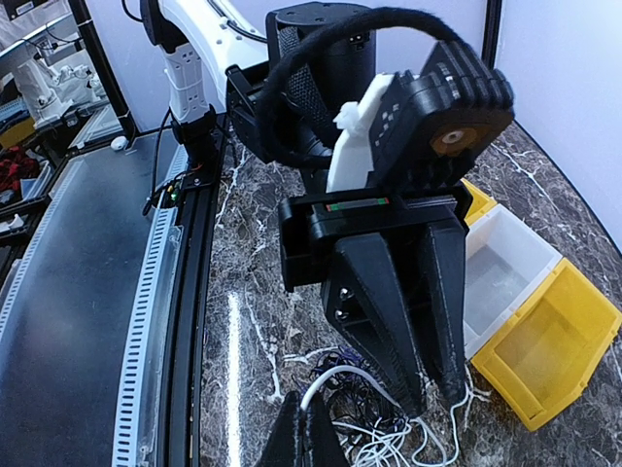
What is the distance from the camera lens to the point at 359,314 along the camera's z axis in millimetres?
162

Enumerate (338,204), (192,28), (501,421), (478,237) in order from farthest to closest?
(478,237), (501,421), (192,28), (338,204)

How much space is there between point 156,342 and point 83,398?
150mm

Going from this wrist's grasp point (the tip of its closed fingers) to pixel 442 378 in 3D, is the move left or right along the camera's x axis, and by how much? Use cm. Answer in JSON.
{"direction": "right", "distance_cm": 5.6}

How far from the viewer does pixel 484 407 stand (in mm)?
316

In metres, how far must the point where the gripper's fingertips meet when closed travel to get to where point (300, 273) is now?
0.09

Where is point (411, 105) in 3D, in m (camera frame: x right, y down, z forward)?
(0.031, -0.036, 0.086)

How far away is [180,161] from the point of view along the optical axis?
27.99 inches

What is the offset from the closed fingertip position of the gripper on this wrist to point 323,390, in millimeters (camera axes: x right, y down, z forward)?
(25, 132, 270)

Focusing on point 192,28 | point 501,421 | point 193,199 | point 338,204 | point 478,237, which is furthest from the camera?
point 193,199

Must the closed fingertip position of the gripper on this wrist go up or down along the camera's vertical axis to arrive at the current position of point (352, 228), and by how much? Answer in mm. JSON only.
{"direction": "up", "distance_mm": 55}

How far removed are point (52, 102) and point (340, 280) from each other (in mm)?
1475

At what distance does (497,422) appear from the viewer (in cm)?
30.1

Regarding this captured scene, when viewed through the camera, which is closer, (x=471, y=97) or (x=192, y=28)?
(x=471, y=97)

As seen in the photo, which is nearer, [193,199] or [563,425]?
[563,425]

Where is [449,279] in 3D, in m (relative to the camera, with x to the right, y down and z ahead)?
(0.063, 0.019, 0.131)

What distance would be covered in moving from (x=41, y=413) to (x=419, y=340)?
0.55m

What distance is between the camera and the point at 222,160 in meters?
0.69

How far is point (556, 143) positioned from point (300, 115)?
0.70 metres

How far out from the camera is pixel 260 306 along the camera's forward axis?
1.475 feet

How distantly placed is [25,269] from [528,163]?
1.10 metres

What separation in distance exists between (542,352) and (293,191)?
47.7 cm

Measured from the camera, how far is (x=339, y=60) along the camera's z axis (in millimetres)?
158

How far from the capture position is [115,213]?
2.050ft

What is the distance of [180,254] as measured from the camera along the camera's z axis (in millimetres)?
530

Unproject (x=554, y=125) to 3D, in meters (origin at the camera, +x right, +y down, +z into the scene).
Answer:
(0.562, -0.243, 0.567)

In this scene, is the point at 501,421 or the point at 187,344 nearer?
the point at 501,421
